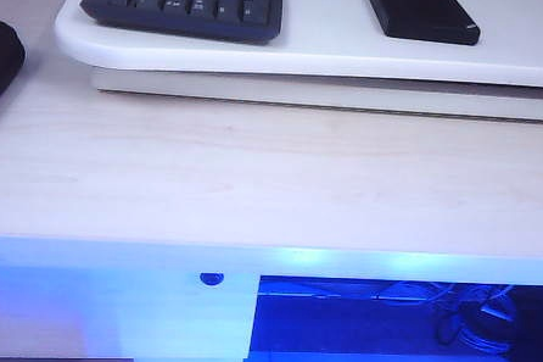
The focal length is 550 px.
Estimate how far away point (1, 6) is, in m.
0.55
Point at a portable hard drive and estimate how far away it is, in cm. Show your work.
Location: (421, 11)
Edges: (373, 5), (471, 17)
Size in the image = √((471 - 373)² + (17 - 5)²) = 99 px
Real size ≈ 8.5 cm
Depth = focal length · real size / size in the image = 550 · 8.5 / 99 = 47.2 cm
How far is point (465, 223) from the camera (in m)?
0.37
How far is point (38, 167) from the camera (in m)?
0.36
